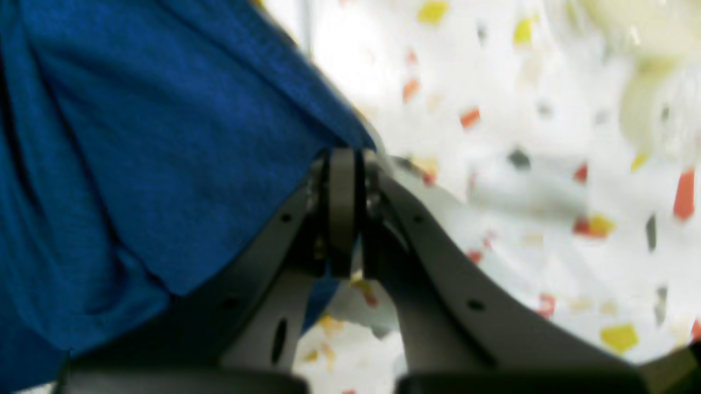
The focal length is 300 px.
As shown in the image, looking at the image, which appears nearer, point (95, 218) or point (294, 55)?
point (294, 55)

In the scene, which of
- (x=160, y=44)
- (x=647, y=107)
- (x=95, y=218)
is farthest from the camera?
(x=95, y=218)

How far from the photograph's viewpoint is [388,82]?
122mm

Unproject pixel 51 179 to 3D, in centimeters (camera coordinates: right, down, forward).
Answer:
(-14.8, -0.9, 14.6)

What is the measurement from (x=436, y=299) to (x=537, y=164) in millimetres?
86

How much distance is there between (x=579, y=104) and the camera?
10.9 cm

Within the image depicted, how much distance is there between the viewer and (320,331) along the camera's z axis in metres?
0.160

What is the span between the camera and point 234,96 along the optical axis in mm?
125

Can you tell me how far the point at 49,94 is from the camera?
0.143m

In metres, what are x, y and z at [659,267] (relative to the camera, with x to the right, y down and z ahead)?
(0.121, 0.028, 0.115)

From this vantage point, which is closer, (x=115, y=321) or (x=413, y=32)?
(x=413, y=32)

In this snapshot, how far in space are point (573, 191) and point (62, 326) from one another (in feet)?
0.848

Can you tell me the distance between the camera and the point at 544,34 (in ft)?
0.349

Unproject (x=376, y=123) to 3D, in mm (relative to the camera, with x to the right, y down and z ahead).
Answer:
(11, -31, 127)

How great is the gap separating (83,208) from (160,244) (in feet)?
0.141

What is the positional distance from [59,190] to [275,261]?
0.492ft

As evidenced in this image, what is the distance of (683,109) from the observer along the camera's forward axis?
3.99 inches

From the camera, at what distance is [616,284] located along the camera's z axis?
120 millimetres

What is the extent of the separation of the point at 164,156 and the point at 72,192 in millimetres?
55

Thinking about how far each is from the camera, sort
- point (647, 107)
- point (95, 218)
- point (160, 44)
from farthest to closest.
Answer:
point (95, 218), point (160, 44), point (647, 107)

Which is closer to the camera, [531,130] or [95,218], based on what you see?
[531,130]

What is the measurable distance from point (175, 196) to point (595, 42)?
0.597 ft

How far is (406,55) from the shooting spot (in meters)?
0.118
